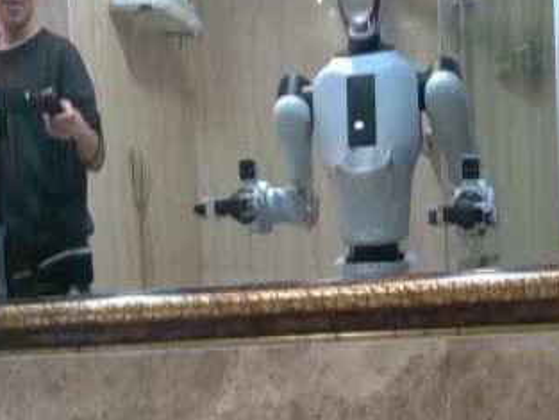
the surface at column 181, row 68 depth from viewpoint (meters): 3.16
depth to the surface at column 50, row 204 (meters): 1.89
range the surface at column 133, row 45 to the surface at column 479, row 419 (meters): 2.47
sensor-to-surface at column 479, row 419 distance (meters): 0.64
